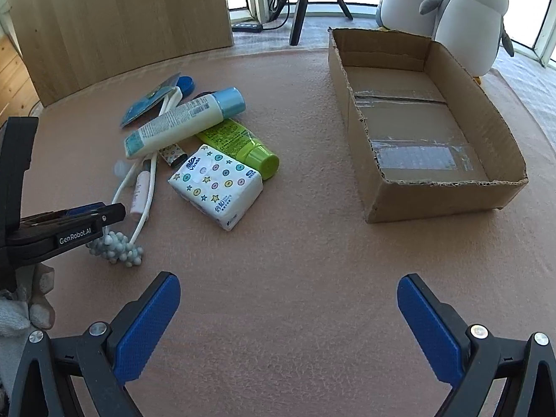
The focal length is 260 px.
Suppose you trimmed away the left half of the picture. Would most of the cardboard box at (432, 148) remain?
yes
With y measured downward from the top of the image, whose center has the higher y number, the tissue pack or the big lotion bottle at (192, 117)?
the tissue pack
